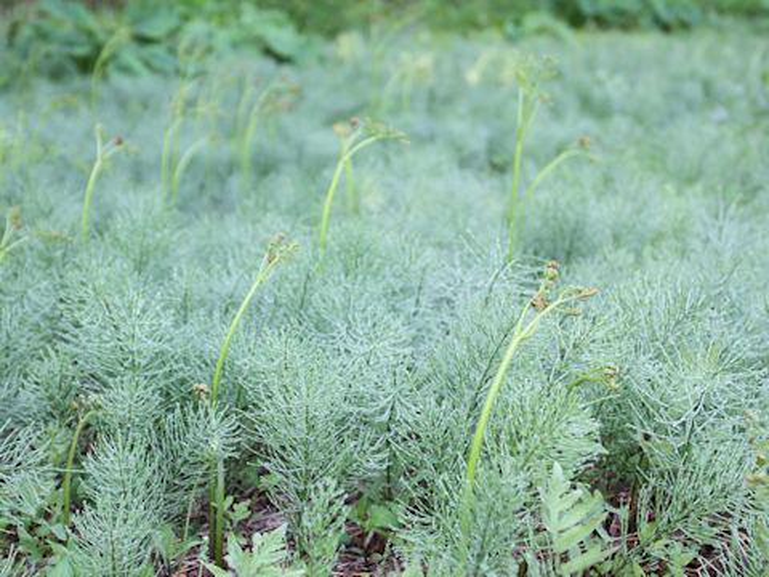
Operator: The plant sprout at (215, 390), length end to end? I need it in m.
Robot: 0.42 m
